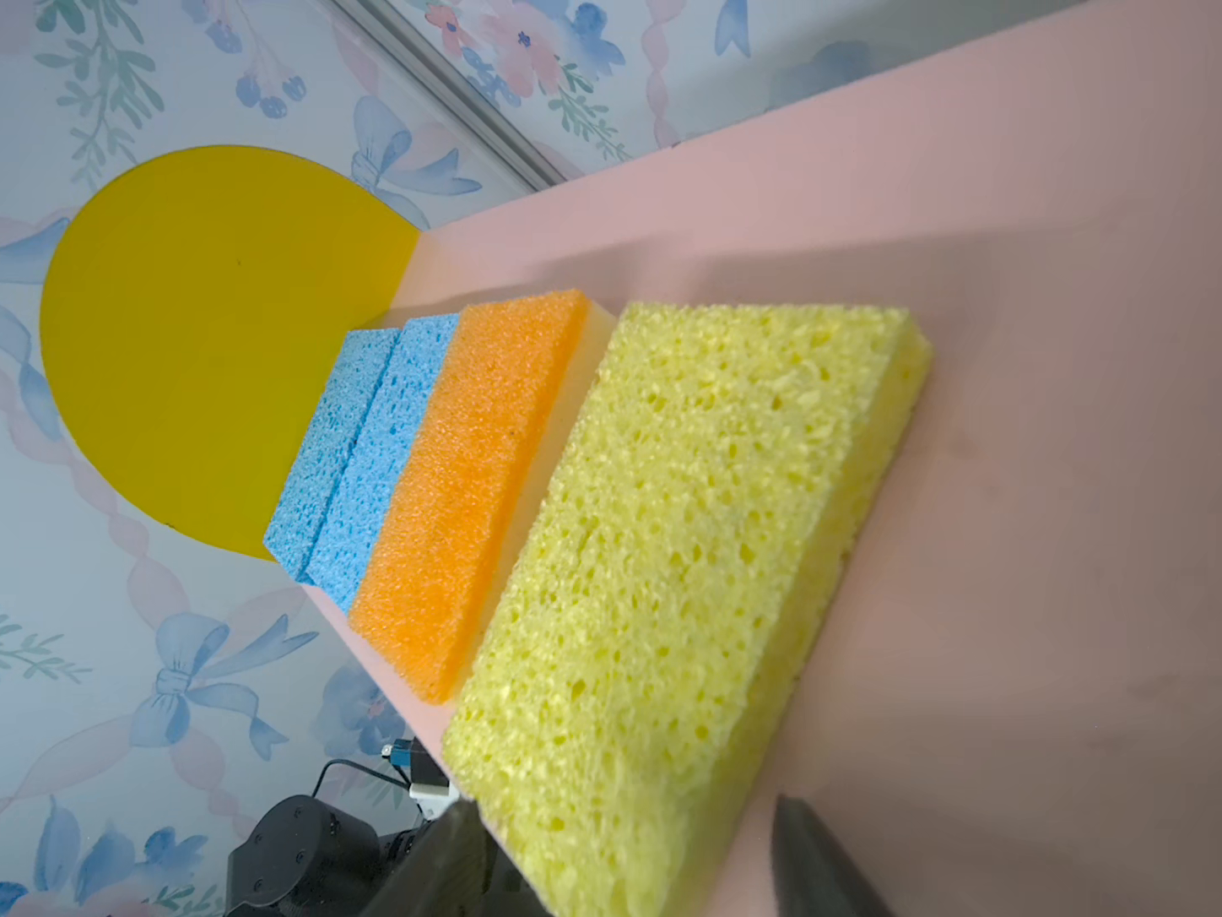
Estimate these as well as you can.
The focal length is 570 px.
Operator: What's the span of the sponge at (x=659, y=617) along its longest direction?
(1) 5.9cm
(2) 11.9cm
Robot: (2)
Operator: Estimate how far from the lens the sponge at (x=659, y=617) is.
(1) 11.2cm
(2) 21.6cm
Robot: (1)
